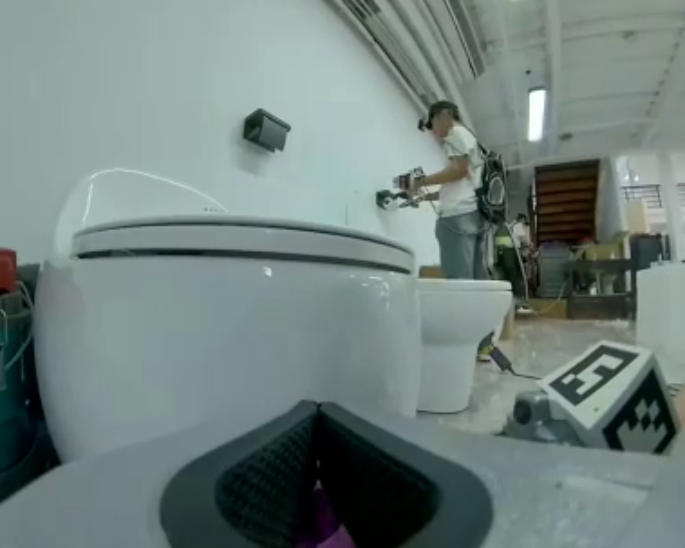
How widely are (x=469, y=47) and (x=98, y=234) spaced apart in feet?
10.733

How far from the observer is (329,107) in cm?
152.4

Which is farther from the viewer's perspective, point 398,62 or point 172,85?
point 398,62

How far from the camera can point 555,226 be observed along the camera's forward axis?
4715 millimetres

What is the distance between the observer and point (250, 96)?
1.043 meters

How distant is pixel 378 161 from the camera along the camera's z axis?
2.019m

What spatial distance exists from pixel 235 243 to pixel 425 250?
2.862 meters

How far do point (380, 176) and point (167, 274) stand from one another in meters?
2.077

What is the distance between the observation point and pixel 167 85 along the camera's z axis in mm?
736

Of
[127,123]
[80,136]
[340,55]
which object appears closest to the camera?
[80,136]

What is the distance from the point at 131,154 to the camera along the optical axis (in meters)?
0.664

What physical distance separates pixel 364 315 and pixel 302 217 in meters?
1.200

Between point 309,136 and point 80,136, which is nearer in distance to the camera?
point 80,136

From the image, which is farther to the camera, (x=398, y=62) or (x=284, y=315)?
(x=398, y=62)

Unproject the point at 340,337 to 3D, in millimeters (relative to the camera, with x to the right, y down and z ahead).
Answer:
(-1, 37, 157)

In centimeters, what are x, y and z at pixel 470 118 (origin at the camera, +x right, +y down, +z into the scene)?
(196.4, -232.3, 362.6)

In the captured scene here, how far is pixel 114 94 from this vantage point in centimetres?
59.4

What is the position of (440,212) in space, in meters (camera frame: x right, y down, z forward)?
(0.577, -0.360, 1.556)

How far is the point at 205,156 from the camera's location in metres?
0.881

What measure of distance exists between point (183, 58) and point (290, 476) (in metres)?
1.263

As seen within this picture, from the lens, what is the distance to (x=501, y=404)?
0.889 meters

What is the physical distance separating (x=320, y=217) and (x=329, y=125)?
23.69 inches

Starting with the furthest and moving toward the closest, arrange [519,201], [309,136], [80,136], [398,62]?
[519,201], [398,62], [309,136], [80,136]
